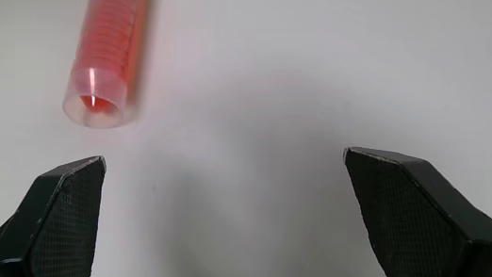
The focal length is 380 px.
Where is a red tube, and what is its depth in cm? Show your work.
Location: (111, 43)
Edges: (82, 28), (143, 36)
Size in the image = sqrt((143 - 82)^2 + (36 - 28)^2) = 62 px
Real size: about 3.1 cm
Distance = focal length * real size / size in the image = 380 * 3.1 / 62 = 19.0 cm
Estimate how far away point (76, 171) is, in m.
0.082
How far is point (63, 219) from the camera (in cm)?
7.2
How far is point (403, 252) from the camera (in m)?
0.076
